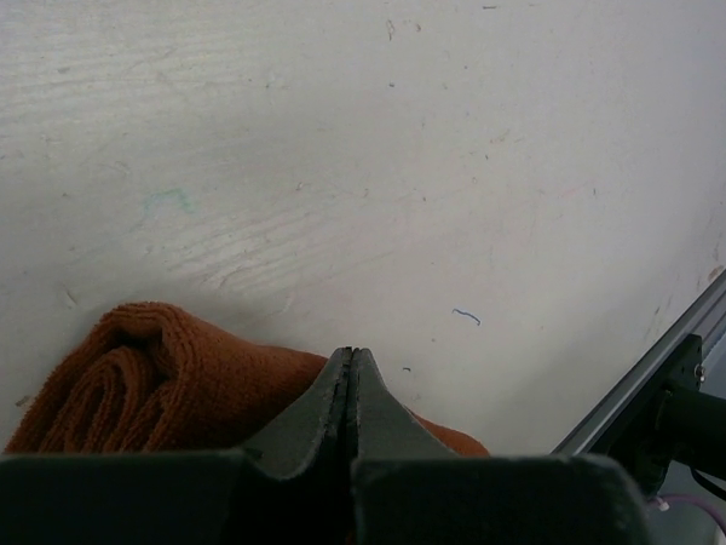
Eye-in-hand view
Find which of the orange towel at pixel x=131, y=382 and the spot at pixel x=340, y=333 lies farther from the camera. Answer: the spot at pixel x=340, y=333
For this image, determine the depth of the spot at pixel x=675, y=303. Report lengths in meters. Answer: about 0.422 m
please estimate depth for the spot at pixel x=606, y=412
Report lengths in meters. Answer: about 0.348 m
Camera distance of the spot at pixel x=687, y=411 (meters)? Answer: about 0.373 m
